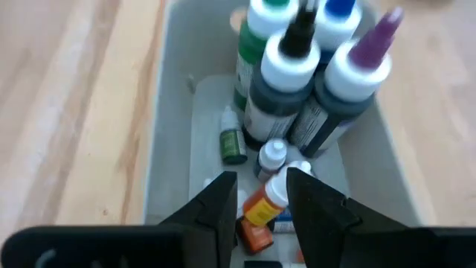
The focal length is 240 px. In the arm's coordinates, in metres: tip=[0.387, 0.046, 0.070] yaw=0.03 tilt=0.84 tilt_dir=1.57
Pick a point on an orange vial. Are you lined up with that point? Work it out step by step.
Orange vial: at (266, 203)
Where the gripper would land if lowered vertically: (256, 194)
Error right in the image: about 0.005 m
Error up in the image: about -0.006 m
Image right, in the arm's axes = (cos(yaw), sin(yaw)) = (cos(0.03), sin(0.03)) = (1.000, 0.030)
Image up, in the arm's axes = (-sin(yaw), cos(yaw)) = (-0.030, 1.000)
Move = error right * image right + error up * image up = 0.005 * (1.000, 0.030) + (-0.006) * (-0.030, 1.000) = (0.005, -0.006) m
Goal = tip + move = (0.387, 0.046) + (0.005, -0.006) = (0.392, 0.040) m
Distance to move = sqrt(0.005^2 + (-0.006)^2) = 0.008 m
Lined up (within 0.02 m)? 0.008 < 0.02, so yes
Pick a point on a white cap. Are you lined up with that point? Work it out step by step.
White cap: at (271, 157)
Where the gripper would land if lowered vertically: (256, 194)
Error right in the image: about 0.011 m
Error up in the image: about 0.023 m
Image right, in the arm's axes = (cos(yaw), sin(yaw)) = (cos(0.03), sin(0.03)) = (1.000, 0.030)
Image up, in the arm's axes = (-sin(yaw), cos(yaw)) = (-0.030, 1.000)
Move = error right * image right + error up * image up = 0.011 * (1.000, 0.030) + 0.023 * (-0.030, 1.000) = (0.010, 0.023) m
Goal = tip + move = (0.387, 0.046) + (0.010, 0.023) = (0.397, 0.069) m
Distance to move = sqrt(0.010^2 + 0.023^2) = 0.025 m
Lined up (within 0.02 m)? 0.025 >= 0.02, so no
